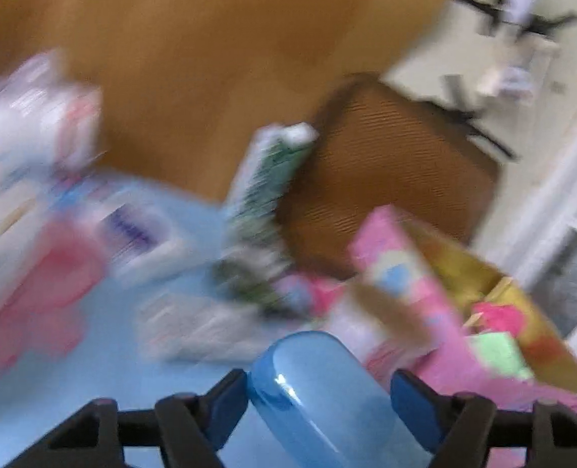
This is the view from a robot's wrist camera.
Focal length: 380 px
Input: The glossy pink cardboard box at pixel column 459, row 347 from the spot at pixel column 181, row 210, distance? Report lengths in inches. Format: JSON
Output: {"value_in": 11.8}
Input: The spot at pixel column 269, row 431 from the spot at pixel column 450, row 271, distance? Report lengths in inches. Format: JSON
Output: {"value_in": 18.0}
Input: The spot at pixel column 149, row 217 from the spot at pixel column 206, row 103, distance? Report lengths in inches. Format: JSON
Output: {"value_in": 7.3}
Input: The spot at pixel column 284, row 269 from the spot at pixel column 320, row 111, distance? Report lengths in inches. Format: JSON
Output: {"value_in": 8.5}
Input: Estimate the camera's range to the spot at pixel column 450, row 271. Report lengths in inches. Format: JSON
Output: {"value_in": 21.9}
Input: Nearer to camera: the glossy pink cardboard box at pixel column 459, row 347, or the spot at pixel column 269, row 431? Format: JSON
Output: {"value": "spot at pixel column 269, row 431"}
